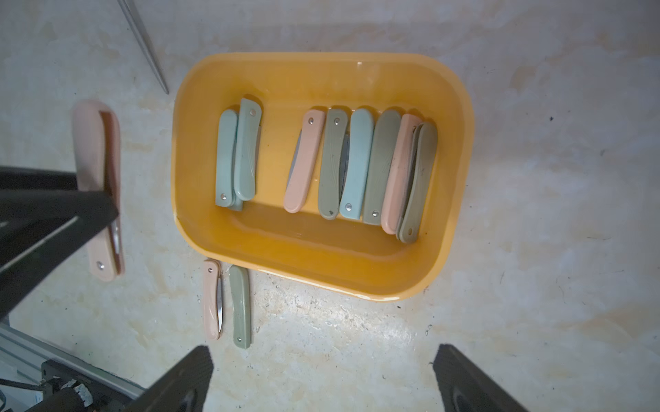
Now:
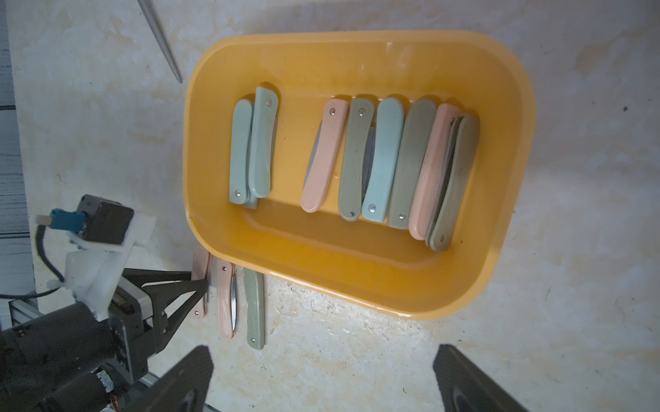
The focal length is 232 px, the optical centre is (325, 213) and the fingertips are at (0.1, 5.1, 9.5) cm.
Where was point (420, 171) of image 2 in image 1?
[389, 173]
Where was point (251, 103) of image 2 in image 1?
[236, 113]
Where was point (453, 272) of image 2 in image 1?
[419, 259]
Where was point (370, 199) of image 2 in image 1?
[346, 199]
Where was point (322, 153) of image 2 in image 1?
[303, 158]
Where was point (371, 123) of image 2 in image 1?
[345, 131]
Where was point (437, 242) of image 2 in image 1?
[406, 235]
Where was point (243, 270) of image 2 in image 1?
[229, 271]
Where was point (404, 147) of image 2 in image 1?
[374, 151]
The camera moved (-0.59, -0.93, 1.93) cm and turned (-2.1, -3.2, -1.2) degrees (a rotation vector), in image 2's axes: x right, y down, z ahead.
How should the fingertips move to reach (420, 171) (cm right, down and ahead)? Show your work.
In image 1: (389, 173)
Lens distortion: small
With the camera's turn undone = (389, 173) rotated by (2.1, 3.2, 1.2) degrees = (405, 165)
Shift in x = 405 - 420 = -15 px
Pixels from centre = 405 - 325 = 80 px
Depth = (focal length * move right - pixels from centre * move ahead) / shift = (232 * (-0.59) - 80 * 1.93) / (-15) = (-136.88 - 154.4) / (-15) = -291.28 / (-15) = 19.4 cm
Right of the camera: about 8.0 cm
Down from the camera: about -3.3 cm
Offset = (right, down, depth) - fingertips = (8.0, -3.3, 19.4) - (0.1, 5.1, 9.5) = (7.9, -8.4, 9.9) cm
Between the fingers? no
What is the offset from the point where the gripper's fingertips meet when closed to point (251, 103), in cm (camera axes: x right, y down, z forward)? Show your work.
In image 1: (236, 113)
Lens distortion: small
With the camera's turn undone = (236, 113) rotated by (2.1, 3.2, 1.2) degrees = (251, 103)
Shift in x = 251 - 251 = 0 px, too small to triangulate
Depth by eye: about 22.5 cm
Right of the camera: about -7.2 cm
Down from the camera: about -10.0 cm
Offset = (right, down, depth) - fingertips = (-7.2, -10.0, 22.5) - (0.1, 5.1, 9.5) = (-7.3, -15.1, 13.0) cm
Between the fingers? no
